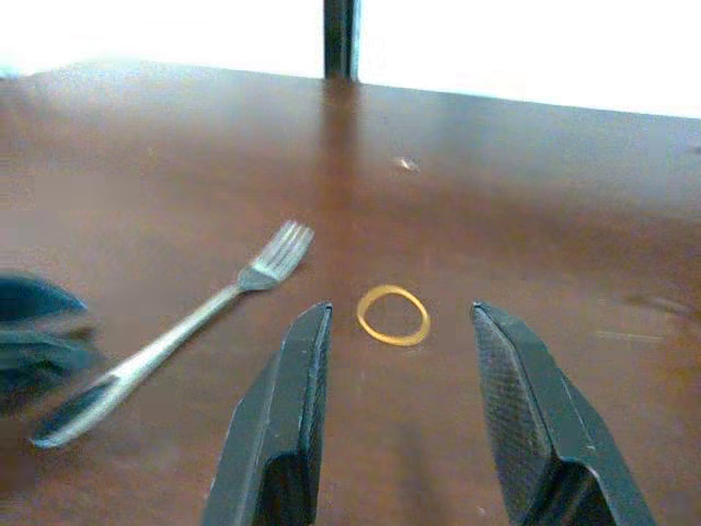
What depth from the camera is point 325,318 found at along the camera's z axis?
9.9 cm

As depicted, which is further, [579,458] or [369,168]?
[369,168]

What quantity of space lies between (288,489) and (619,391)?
20.4cm

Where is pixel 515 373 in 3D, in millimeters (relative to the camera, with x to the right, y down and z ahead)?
(30, 21, 81)

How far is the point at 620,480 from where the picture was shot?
6.2 cm

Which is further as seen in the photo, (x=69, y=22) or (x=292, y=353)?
(x=69, y=22)

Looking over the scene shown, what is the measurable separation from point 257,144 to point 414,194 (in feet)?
0.562

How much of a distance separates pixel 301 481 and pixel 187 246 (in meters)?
0.247

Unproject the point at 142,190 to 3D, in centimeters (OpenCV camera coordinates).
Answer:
(-16.7, -5.3, 35.0)

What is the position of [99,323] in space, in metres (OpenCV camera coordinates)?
(-0.134, 0.035, 0.233)

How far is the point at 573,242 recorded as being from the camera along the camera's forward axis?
31.3 centimetres

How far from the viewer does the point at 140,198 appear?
0.339 metres

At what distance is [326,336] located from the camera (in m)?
0.096

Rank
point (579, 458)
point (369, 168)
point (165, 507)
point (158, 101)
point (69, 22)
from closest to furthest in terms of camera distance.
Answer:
point (579, 458) < point (165, 507) < point (369, 168) < point (158, 101) < point (69, 22)

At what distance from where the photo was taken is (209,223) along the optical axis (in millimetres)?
313

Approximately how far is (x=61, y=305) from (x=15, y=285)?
23 millimetres

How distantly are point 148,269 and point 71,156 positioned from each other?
0.207 m

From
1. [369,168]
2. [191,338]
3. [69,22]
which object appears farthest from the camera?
[69,22]

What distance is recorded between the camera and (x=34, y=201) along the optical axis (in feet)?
1.094

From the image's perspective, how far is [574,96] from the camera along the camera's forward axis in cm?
63.2

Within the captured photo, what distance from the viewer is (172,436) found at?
188 millimetres

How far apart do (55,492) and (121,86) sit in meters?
0.541

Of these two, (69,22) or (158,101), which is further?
(69,22)
